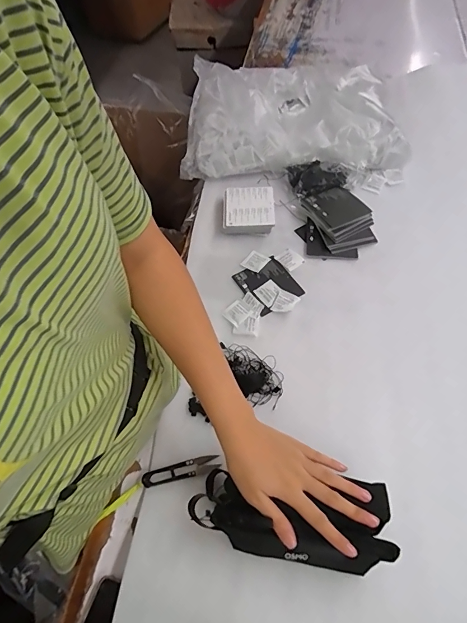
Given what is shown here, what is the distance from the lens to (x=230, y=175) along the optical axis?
0.80 m

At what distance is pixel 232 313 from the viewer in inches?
24.90

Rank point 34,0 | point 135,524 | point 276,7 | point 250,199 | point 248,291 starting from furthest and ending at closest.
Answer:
point 276,7, point 250,199, point 248,291, point 135,524, point 34,0

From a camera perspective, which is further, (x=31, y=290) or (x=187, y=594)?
(x=187, y=594)

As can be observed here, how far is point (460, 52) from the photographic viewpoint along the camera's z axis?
3.643 ft

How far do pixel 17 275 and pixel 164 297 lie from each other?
0.596 ft

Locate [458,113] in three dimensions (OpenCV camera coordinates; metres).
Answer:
(0.511, -0.450, 0.878)

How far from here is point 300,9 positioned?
1.27m

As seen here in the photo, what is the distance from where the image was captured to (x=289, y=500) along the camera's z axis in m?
0.41

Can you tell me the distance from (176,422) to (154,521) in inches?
4.89

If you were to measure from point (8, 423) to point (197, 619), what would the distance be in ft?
1.16

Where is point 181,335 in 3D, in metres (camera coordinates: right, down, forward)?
(-0.054, 0.025, 0.398)

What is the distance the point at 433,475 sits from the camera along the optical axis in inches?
20.14

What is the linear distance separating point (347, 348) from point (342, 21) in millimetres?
1194

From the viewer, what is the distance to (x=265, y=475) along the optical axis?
410 mm

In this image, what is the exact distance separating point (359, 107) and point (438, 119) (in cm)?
20.0

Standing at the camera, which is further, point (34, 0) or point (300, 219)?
point (300, 219)

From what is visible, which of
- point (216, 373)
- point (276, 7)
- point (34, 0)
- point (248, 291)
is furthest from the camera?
point (276, 7)

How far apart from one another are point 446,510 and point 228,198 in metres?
0.60

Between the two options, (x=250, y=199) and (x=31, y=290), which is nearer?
(x=31, y=290)

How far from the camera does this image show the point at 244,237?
73.7cm

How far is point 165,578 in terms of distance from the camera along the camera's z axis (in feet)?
1.47

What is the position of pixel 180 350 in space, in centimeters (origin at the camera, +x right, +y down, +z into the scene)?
(-5.6, 4.1, 40.6)
